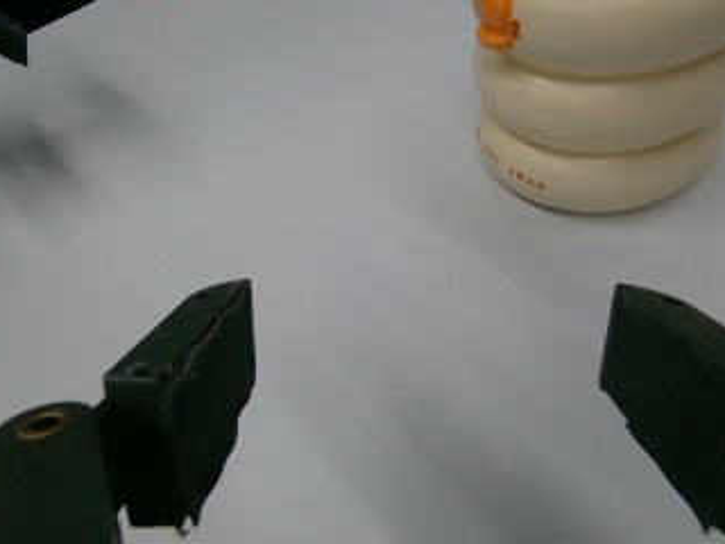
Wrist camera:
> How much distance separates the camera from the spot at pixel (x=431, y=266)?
About 0.211 meters.
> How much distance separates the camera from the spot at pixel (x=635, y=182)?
About 0.184 meters.
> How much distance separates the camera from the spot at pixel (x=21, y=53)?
About 0.295 meters.
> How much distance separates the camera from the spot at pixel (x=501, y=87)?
About 0.182 meters.
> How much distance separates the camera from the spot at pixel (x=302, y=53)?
About 0.349 meters.
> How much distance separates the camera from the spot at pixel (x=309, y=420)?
About 0.183 meters.
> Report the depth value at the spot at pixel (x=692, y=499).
Maybe 0.072 meters.
